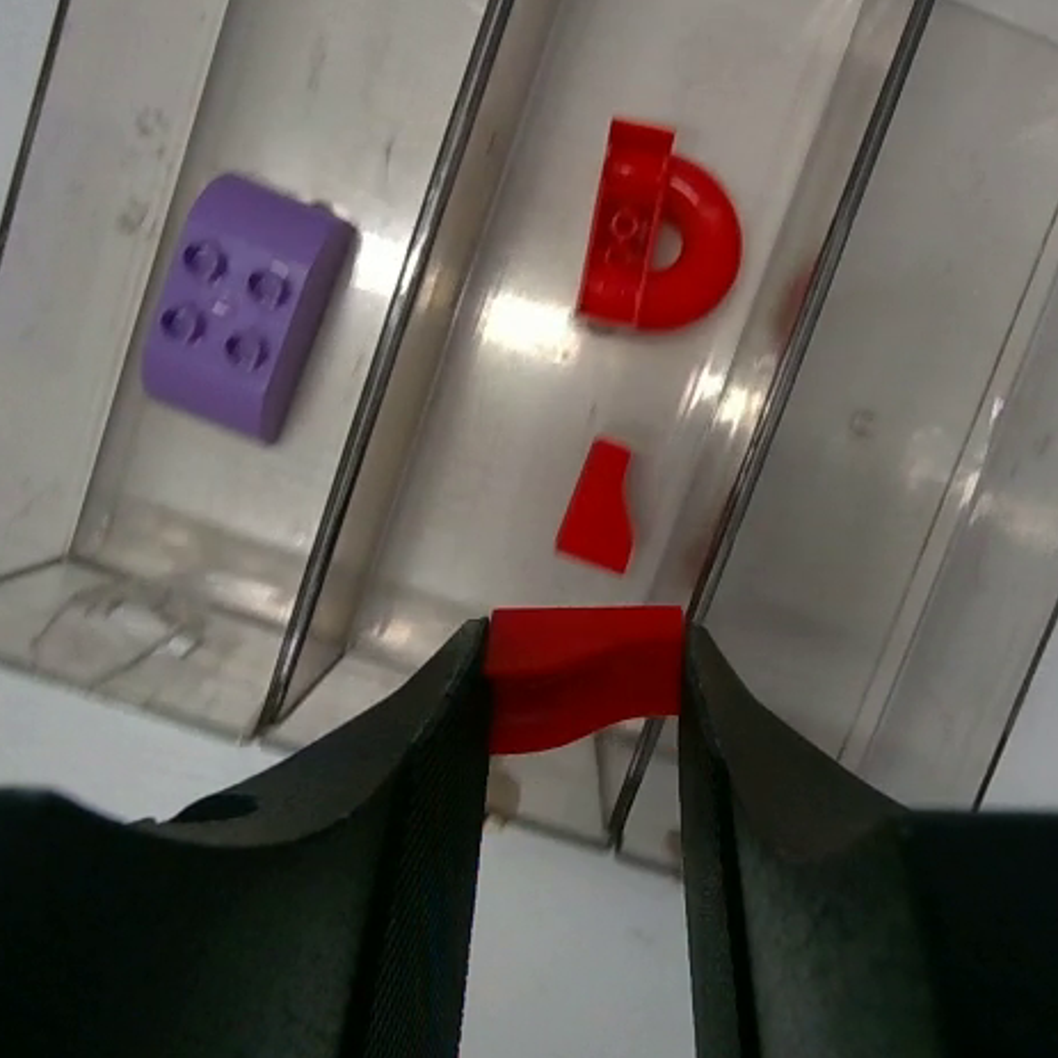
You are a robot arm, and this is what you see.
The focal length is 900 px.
After a 180-degree roll of the camera about its lens axis, is the red arch pictured to the left or right of the purple brick at pixel (245,300)? Answer: Left.
In a pixel editor, which arrow, left or right, would you hold to drag a marker placed on the purple brick at pixel (245,300) over to the red wedge? Answer: Right.
If one were laid flat on top of the other, which could completely hide the other from above, the purple brick at pixel (245,300) or the red wedge? Answer: The purple brick.
Would a depth camera at this viewpoint give the red wedge a lesser depth reading than the red lego at pixel (586,672)? Answer: No.
Assuming identical actual sizes, which would cover fewer pixels: the red arch or the red lego at pixel (586,672)? Answer: The red arch.
